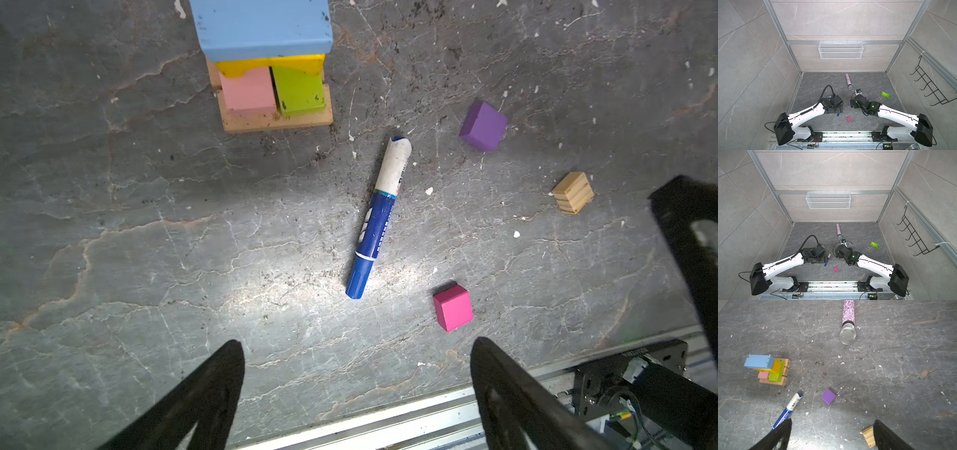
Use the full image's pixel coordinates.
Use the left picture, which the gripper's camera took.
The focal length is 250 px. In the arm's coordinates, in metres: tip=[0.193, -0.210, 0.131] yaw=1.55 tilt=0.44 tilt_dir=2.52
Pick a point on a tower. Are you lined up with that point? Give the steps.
Tower: pixel (272, 78)
Spot straight below the gripper: (317, 262)
Offset right in the picture: about -0.031 m
Offset up in the picture: about 0.123 m
Picture right, in the arm's axes = (cos(yaw), sin(yaw)) = (cos(1.55), sin(1.55)) = (0.021, 1.000)
Picture up, in the arm's axes = (-sin(yaw), cos(yaw)) = (-1.000, 0.021)
Move = offset right * picture right + offset up * picture up = -0.031 * (0.021, 1.000) + 0.123 * (-1.000, 0.021) = (-0.124, -0.028) m
Target = tip + move = (0.193, -0.210) + (-0.124, -0.028) = (0.069, -0.238) m
Distance to move = sqrt((-0.124)^2 + (-0.028)^2) = 0.127 m
Lined up (within 0.02 m)? 0.127 >= 0.02, so no
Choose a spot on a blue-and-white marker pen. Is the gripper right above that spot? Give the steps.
Blue-and-white marker pen: pixel (378, 217)
Spot straight below the gripper: (317, 262)
Offset right in the picture: about 0.046 m
Offset up in the picture: about 0.036 m
Picture right, in the arm's axes = (cos(yaw), sin(yaw)) = (cos(1.55), sin(1.55)) = (0.021, 1.000)
Picture up, in the arm's axes = (-sin(yaw), cos(yaw)) = (-1.000, 0.021)
Move = offset right * picture right + offset up * picture up = 0.046 * (0.021, 1.000) + 0.036 * (-1.000, 0.021) = (-0.035, 0.047) m
Target = tip + move = (0.193, -0.210) + (-0.035, 0.047) = (0.158, -0.163) m
Distance to move = sqrt((-0.035)^2 + 0.047^2) = 0.059 m
Lined up (within 0.02 m)? 0.059 >= 0.02, so no
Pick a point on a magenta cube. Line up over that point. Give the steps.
Magenta cube: pixel (453, 306)
Spot straight below the gripper: (317, 262)
Offset right in the picture: about 0.123 m
Offset up in the picture: about -0.046 m
Picture right, in the arm's axes = (cos(yaw), sin(yaw)) = (cos(1.55), sin(1.55)) = (0.021, 1.000)
Picture up, in the arm's axes = (-sin(yaw), cos(yaw)) = (-1.000, 0.021)
Move = offset right * picture right + offset up * picture up = 0.123 * (0.021, 1.000) + (-0.046) * (-1.000, 0.021) = (0.049, 0.122) m
Target = tip + move = (0.193, -0.210) + (0.049, 0.122) = (0.242, -0.088) m
Distance to move = sqrt(0.049^2 + 0.122^2) = 0.131 m
Lined up before moving (within 0.02 m)? 0.131 >= 0.02, so no
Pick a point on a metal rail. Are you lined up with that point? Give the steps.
Metal rail: pixel (388, 421)
Spot straight below the gripper: (317, 262)
Offset right in the picture: about 0.068 m
Offset up in the picture: about -0.161 m
Picture right, in the arm's axes = (cos(yaw), sin(yaw)) = (cos(1.55), sin(1.55)) = (0.021, 1.000)
Picture up, in the arm's axes = (-sin(yaw), cos(yaw)) = (-1.000, 0.021)
Move = offset right * picture right + offset up * picture up = 0.068 * (0.021, 1.000) + (-0.161) * (-1.000, 0.021) = (0.162, 0.065) m
Target = tip + move = (0.193, -0.210) + (0.162, 0.065) = (0.355, -0.145) m
Distance to move = sqrt(0.162^2 + 0.065^2) = 0.175 m
Lined up (within 0.02 m)? 0.175 >= 0.02, so no
